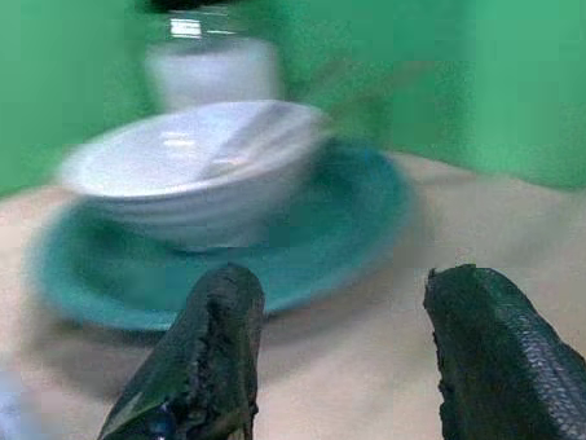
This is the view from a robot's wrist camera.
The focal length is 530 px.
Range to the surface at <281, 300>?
roughly 25.4cm
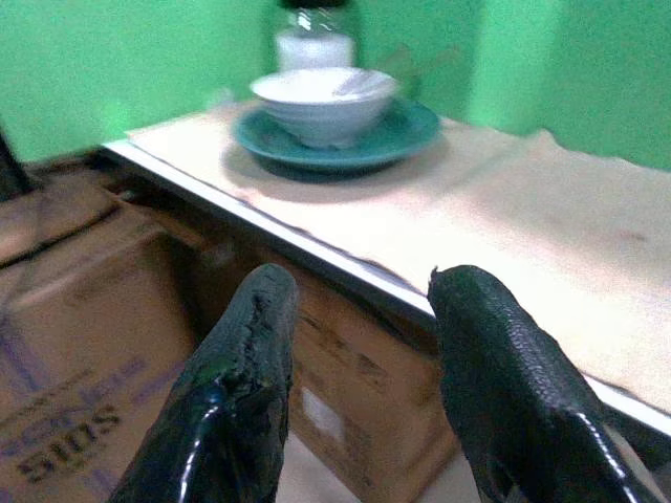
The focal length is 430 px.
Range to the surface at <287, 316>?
roughly 8.9cm
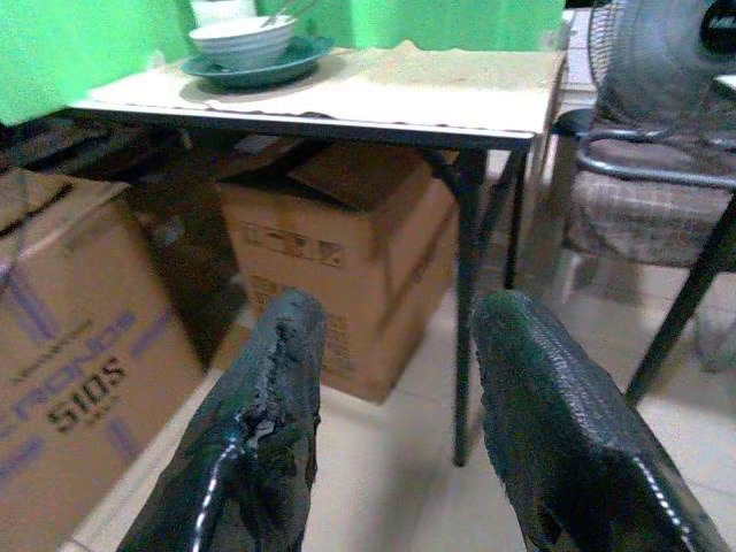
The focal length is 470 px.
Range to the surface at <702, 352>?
roughly 103.4cm
